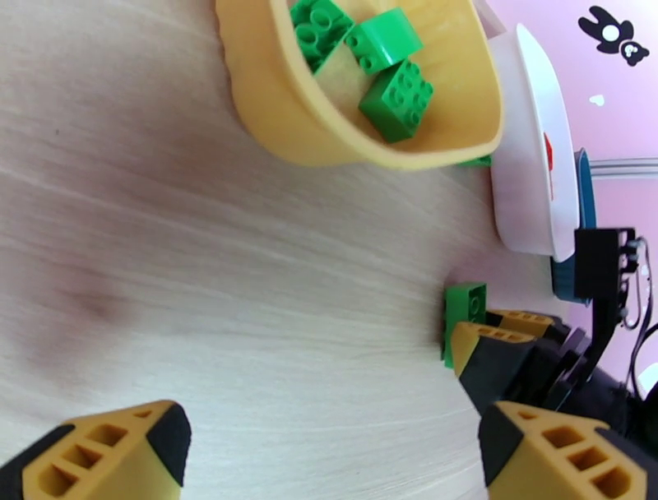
(1) How far is the point at x=130, y=136 from where the picture was taken? Answer in a sentence.
Solution: It's about 11.5 centimeters away.
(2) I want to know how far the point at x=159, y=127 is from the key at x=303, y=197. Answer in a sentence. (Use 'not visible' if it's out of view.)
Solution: not visible
(3) Seen from the camera, which is farther off, the point at x=94, y=34 or the point at x=558, y=42? Answer in a sentence.
Solution: I think the point at x=558, y=42.
(4) Do you have the yellow tub in sight?
Solution: yes
